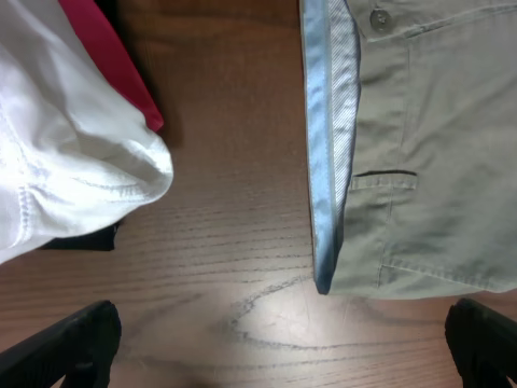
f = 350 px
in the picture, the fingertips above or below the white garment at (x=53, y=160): below
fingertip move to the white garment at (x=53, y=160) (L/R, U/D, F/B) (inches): left by 3.8; up by 0.8; forward by 2.6
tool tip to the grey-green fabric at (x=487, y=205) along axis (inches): 7.4
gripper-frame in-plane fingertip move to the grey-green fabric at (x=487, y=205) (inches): right by 6.8; down by 2.6
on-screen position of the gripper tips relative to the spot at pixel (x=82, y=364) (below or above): above
